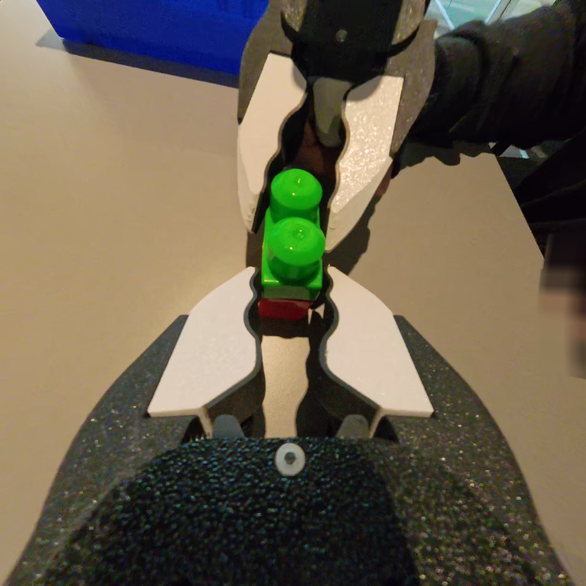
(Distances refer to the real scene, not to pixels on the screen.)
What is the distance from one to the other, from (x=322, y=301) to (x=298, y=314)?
3.1 centimetres

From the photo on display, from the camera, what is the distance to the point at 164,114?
0.793ft

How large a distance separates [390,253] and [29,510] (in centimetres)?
26.8

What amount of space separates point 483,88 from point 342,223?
0.788 ft

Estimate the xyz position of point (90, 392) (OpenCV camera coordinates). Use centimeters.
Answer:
(-11.4, 5.6, 13.9)

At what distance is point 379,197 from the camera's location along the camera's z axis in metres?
0.239

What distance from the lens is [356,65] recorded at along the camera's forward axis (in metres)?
0.132

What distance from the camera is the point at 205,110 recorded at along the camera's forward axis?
0.833 ft

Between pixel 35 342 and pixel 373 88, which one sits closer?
pixel 373 88

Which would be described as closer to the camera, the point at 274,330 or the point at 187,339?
the point at 187,339

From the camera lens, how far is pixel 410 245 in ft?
0.721

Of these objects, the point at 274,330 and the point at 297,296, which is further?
the point at 274,330

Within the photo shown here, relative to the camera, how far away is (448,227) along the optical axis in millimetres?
236

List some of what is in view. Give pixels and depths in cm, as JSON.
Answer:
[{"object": "red block", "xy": [282, 309], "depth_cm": 15.1}, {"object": "beige table", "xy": [111, 222], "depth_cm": 18.5}, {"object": "green two-stud mega block", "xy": [294, 247], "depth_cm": 10.8}, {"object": "blue bin", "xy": [152, 28], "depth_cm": 25.1}]

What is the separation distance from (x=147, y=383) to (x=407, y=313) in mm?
178

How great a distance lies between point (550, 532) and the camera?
144 mm

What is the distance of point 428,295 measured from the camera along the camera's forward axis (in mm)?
200

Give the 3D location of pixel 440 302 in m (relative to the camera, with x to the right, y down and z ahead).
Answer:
(0.120, 0.008, 0.199)
